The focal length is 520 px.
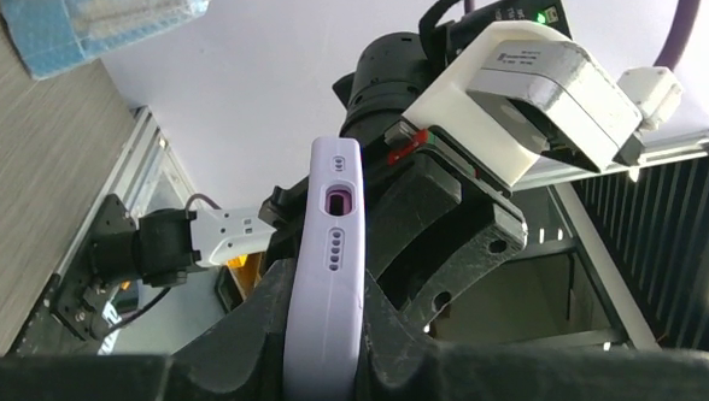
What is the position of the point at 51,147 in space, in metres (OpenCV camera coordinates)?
(-0.361, -0.063, 0.595)

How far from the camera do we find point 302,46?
793 millimetres

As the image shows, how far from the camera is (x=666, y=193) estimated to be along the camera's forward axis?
3739mm

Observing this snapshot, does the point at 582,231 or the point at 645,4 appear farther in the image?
the point at 582,231

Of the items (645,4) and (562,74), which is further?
(645,4)

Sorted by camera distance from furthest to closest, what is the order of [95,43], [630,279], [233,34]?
1. [630,279]
2. [233,34]
3. [95,43]

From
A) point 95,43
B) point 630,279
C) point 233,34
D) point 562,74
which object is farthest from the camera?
point 630,279

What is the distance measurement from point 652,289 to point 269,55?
4.13 metres

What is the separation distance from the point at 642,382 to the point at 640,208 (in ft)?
15.21

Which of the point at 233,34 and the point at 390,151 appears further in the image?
the point at 233,34

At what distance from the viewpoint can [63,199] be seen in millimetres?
601

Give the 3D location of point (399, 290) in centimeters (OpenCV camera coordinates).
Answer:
(1.9, 3.9, 22.7)

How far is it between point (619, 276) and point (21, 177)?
484.2cm

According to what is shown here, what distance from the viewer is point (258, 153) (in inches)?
36.17

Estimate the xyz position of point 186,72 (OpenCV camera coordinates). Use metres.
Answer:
(-0.268, -0.203, 0.810)

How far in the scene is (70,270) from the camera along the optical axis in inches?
22.79

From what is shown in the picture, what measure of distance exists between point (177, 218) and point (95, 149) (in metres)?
0.20

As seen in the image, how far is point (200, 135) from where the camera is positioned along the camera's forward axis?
890 millimetres

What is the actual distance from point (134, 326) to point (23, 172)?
261 mm

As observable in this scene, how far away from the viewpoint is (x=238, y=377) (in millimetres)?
61

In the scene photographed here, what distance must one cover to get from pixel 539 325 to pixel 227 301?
14.165 feet

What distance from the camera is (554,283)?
16.652 feet

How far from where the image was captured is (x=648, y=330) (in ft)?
13.60
